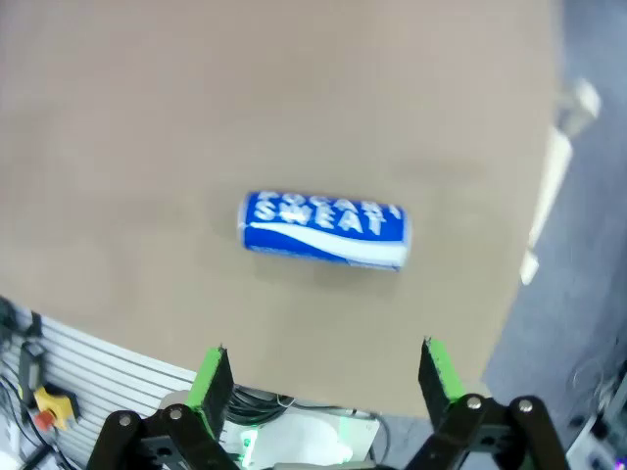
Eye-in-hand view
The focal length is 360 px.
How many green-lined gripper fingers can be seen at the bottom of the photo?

There are two green-lined gripper fingers.

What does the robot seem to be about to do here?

It seems to be getting ready to pick up the drink can lying on the table.

What distance is the blue can at pixel (322,230) from the camera at?

about 26.4 cm

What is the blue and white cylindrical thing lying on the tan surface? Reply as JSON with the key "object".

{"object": "drink can"}

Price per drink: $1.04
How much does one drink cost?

One drink costs $1.04.

